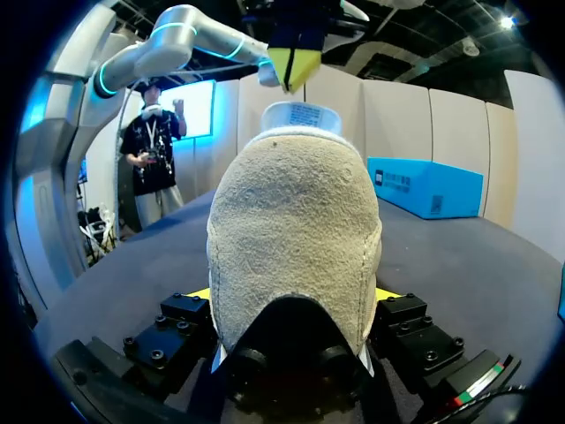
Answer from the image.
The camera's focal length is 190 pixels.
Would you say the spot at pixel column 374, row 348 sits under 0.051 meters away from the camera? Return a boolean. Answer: false
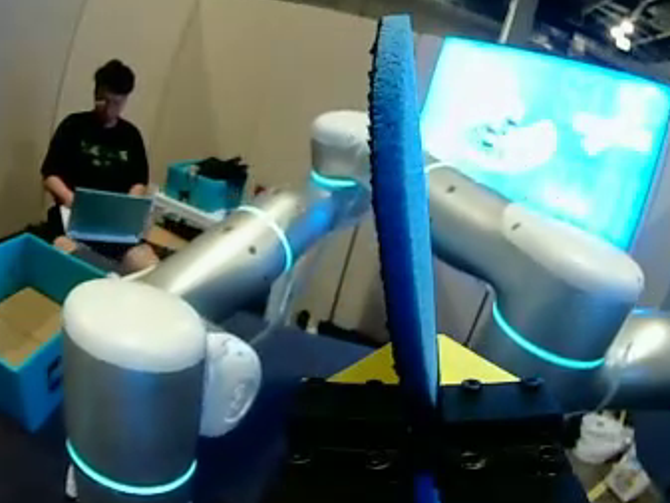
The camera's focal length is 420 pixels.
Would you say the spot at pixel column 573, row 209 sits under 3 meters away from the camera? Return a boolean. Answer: true
